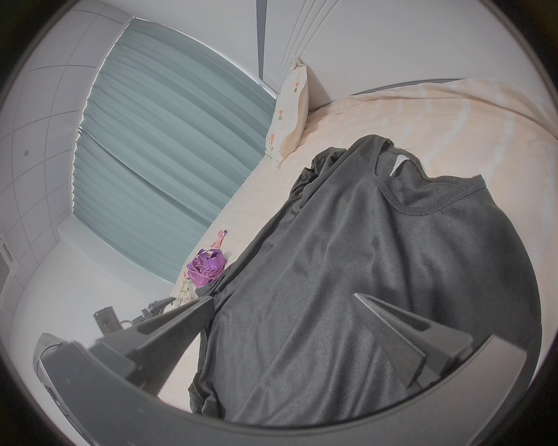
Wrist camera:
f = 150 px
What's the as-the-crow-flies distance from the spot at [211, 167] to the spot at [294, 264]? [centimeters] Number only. 161.0
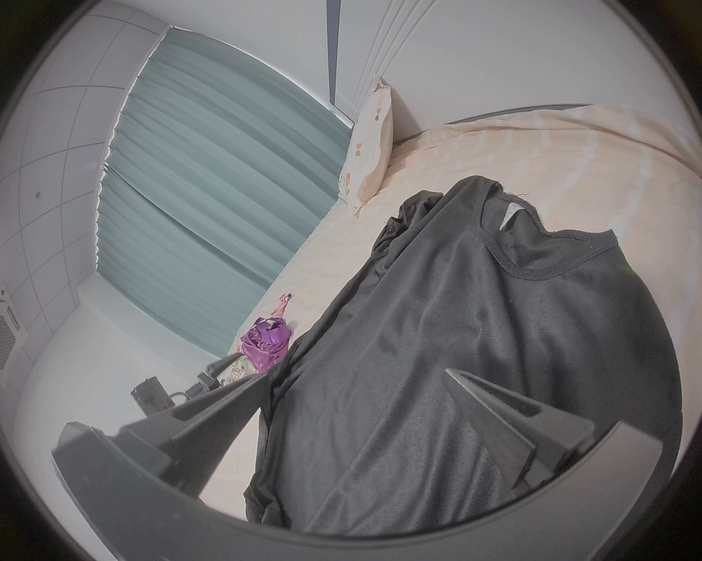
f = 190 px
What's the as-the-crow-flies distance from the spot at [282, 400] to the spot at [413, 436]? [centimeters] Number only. 27.0
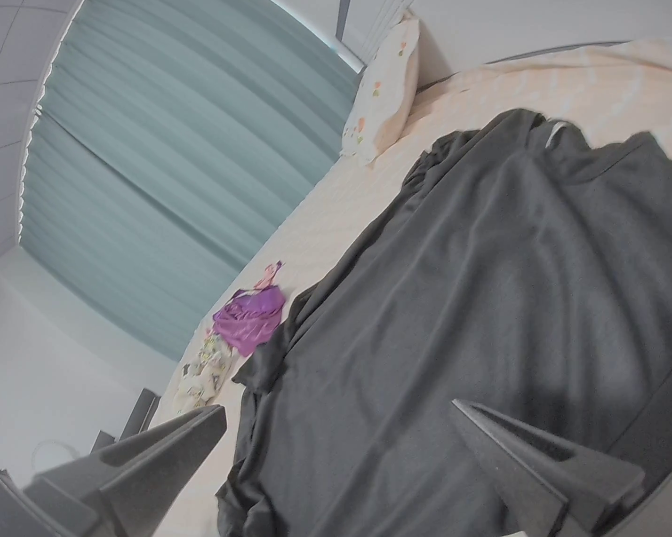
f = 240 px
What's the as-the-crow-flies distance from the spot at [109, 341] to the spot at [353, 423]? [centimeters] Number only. 318.5
